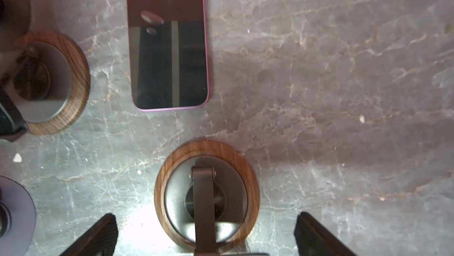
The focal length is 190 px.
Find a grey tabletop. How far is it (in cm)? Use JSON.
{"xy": [347, 68], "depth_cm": 16.6}
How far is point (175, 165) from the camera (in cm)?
16.8
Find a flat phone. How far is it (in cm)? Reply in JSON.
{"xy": [168, 38], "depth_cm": 17.1}
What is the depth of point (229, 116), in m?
0.174
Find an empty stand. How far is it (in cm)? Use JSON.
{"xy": [207, 195], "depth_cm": 15.6}
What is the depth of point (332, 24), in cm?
16.8
